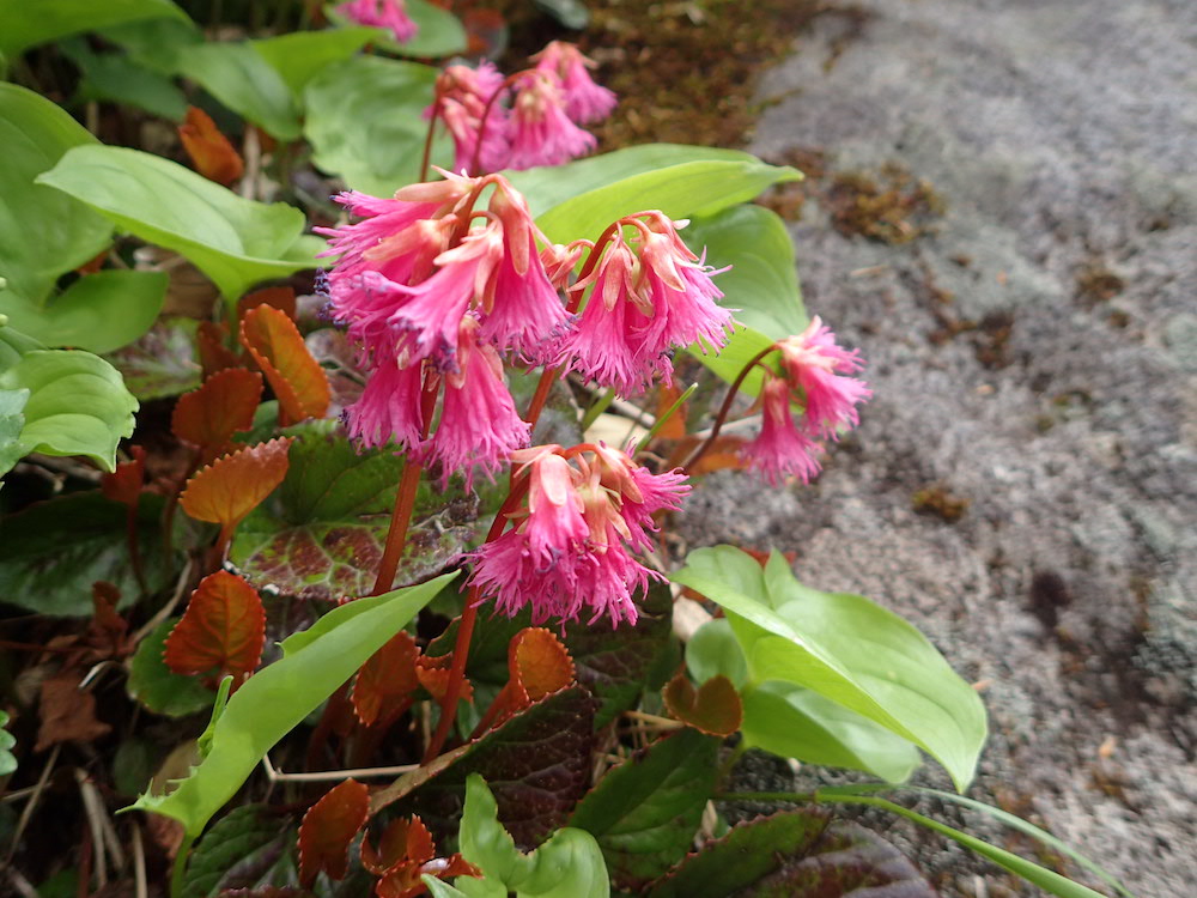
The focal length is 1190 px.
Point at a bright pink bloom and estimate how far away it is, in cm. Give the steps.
Pixel: (477, 413)
Opposite edges: (469, 487), (477, 323)
Apparent span = sqrt((477 - 469)^2 + (487 - 323)^2) = 164 px
True span ≈ 2.2 cm
Depth = focal length * true span / apparent span = 1190 * 2.2 / 164 = 16.0 cm
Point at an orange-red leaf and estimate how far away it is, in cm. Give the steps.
Pixel: (286, 364)
Opposite edges: (254, 308), (316, 417)
Apparent span = sqrt((316 - 254)^2 + (417 - 308)^2) = 125 px
True span ≈ 2.3 cm
Depth = focal length * true span / apparent span = 1190 * 2.3 / 125 = 21.9 cm
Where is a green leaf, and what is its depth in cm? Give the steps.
Pixel: (286, 698)
Opposite edges: (159, 813), (454, 574)
Apparent span = sqrt((454 - 159)^2 + (813 - 574)^2) = 380 px
True span ≈ 5.0 cm
Depth = focal length * true span / apparent span = 1190 * 5.0 / 380 = 15.7 cm
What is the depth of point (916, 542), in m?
0.284
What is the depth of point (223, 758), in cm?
15.9
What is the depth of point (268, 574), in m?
0.197
